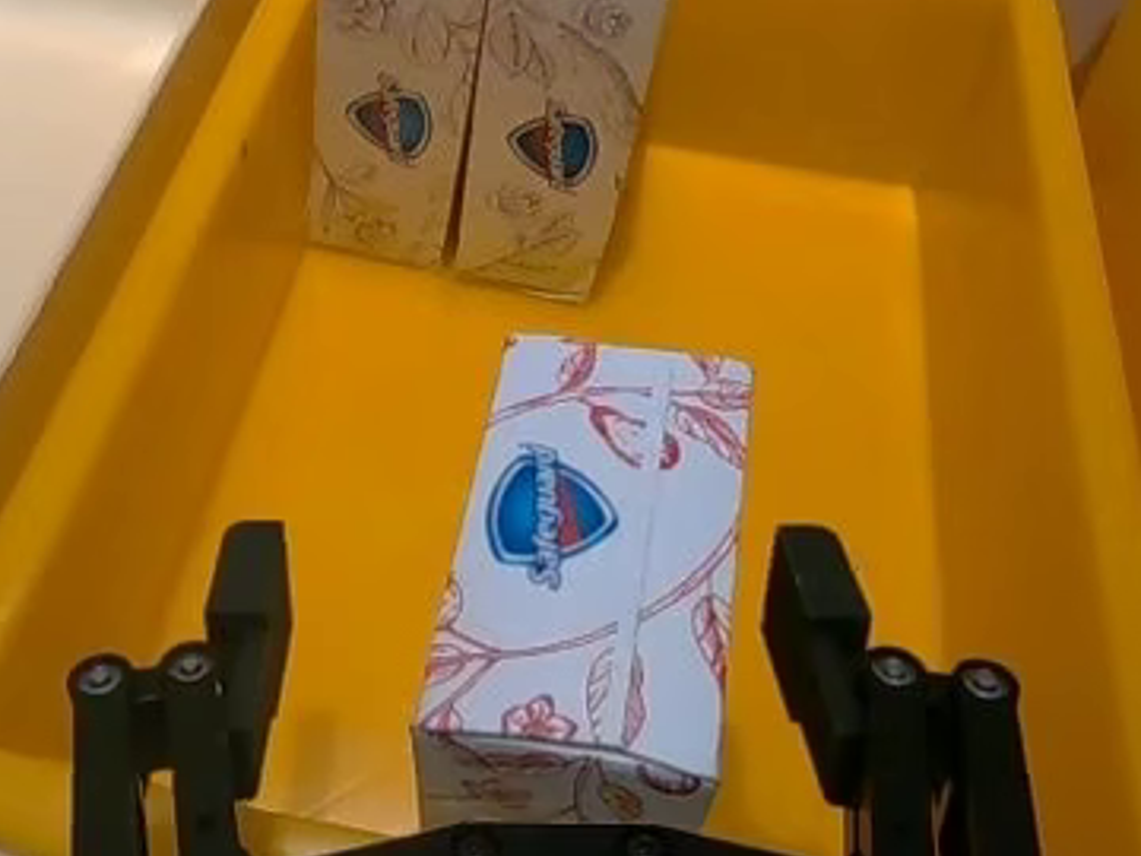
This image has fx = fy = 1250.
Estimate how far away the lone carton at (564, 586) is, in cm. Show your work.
Physical span ≈ 3.4 cm
Endpoints: (450, 576), (731, 601)
Span in the image = sqrt((731 - 450)^2 + (601 - 576)^2) = 282 px
Distance = focal length * physical span / span in the image = 1250 * 3.4 / 282 = 15.1 cm
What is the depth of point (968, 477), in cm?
26.2
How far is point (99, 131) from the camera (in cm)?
34.6
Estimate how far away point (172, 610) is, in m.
0.250
